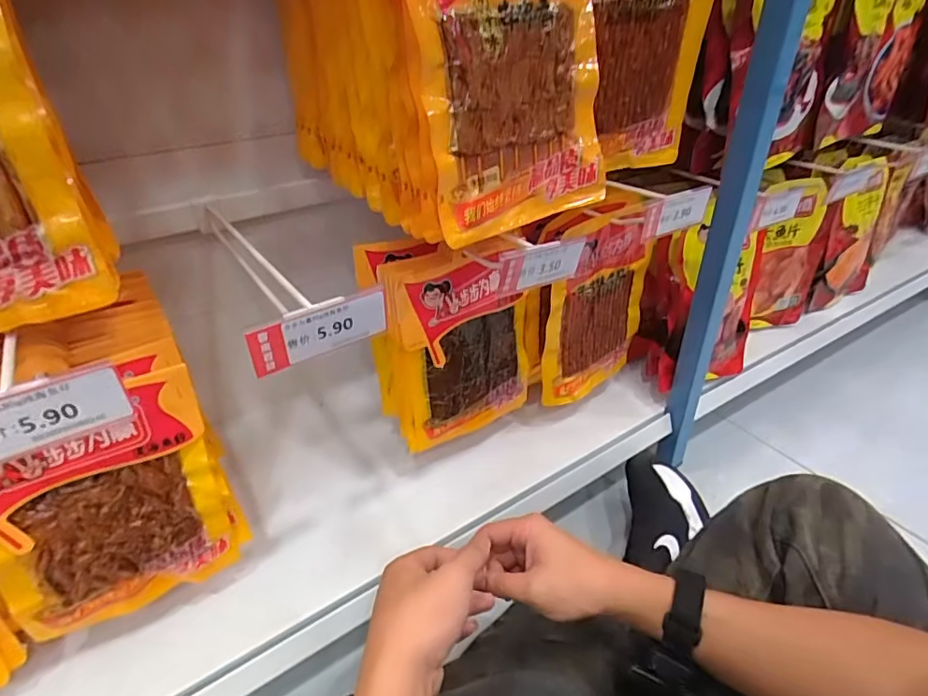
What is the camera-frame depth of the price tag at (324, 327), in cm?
36.6
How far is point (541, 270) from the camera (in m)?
0.464
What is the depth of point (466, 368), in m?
0.602
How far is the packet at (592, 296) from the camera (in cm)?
68.4
